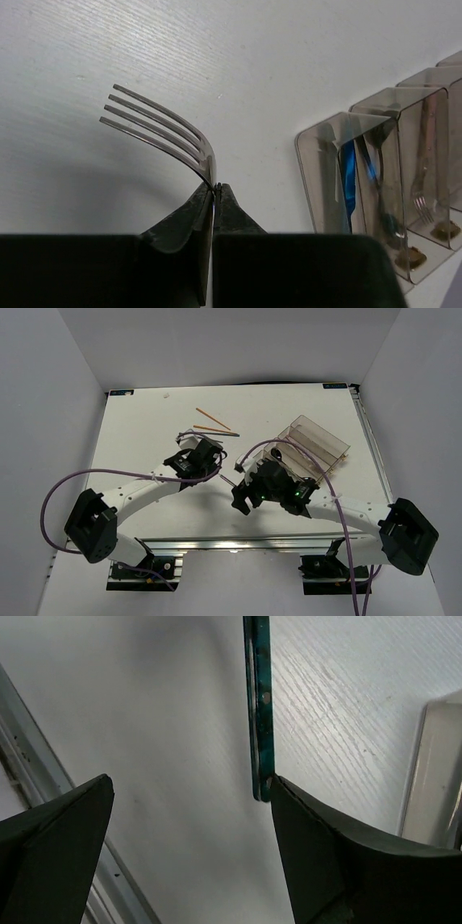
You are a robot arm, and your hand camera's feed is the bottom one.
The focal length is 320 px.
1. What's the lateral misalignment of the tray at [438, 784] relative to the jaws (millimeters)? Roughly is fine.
164 millimetres to the right
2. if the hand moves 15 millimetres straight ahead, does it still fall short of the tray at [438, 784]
yes
